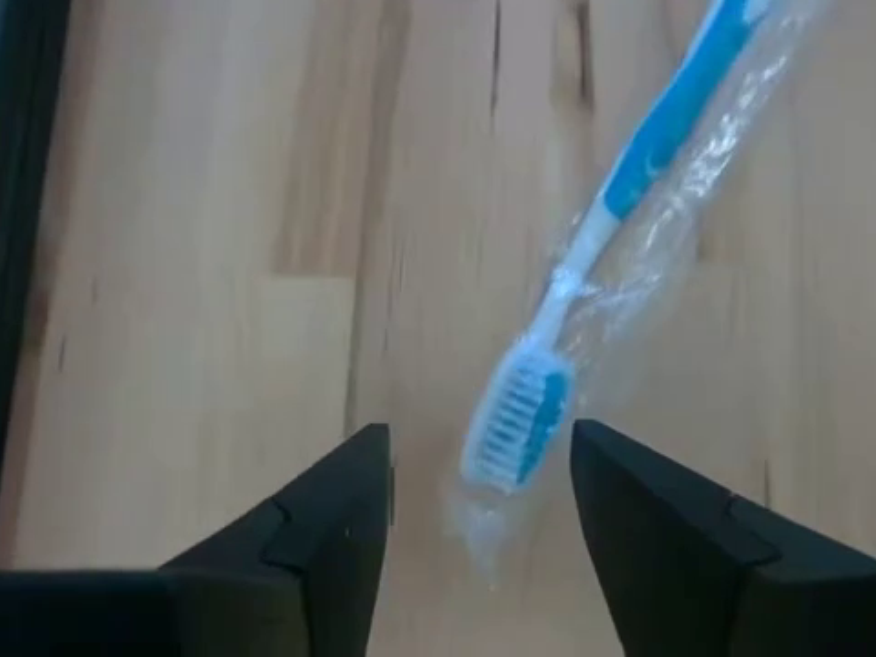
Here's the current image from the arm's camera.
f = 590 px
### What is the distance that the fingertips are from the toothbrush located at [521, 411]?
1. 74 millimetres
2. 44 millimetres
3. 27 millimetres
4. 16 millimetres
4.

